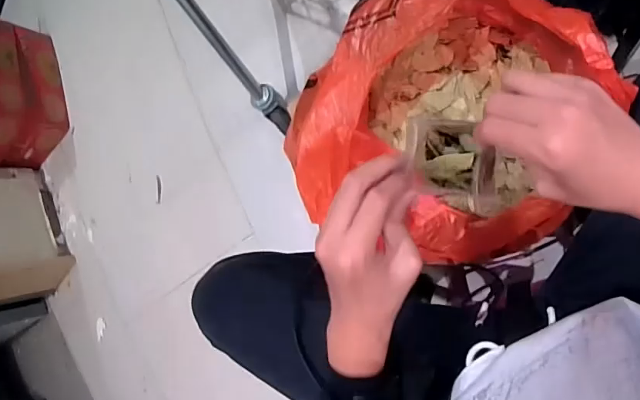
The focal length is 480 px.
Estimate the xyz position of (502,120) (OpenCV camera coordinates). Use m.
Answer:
(0.115, -0.053, 0.286)

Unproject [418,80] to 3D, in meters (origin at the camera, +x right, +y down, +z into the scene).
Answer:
(0.141, -0.180, 0.685)

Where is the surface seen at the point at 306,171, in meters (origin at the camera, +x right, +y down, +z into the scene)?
(-0.018, -0.036, 0.608)

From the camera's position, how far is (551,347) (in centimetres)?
36.2

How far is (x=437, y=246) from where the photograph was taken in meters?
0.641

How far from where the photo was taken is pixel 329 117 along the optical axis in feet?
1.978

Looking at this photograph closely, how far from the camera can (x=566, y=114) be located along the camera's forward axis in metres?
0.254

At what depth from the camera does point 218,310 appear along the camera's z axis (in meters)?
0.576

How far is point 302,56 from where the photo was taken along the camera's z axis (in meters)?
1.203

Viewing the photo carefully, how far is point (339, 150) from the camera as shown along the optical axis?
589 millimetres

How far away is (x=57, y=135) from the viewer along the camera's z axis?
147.6 centimetres

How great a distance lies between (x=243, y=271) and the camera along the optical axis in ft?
1.892
